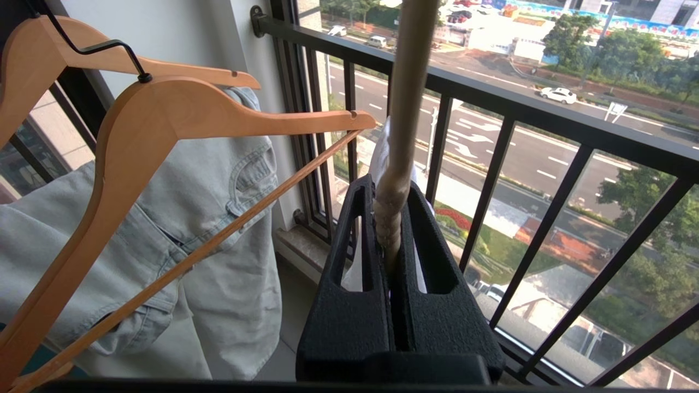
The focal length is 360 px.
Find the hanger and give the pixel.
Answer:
[401, 137]

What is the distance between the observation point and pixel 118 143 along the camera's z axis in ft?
0.80

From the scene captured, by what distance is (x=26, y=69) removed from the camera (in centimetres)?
33.1
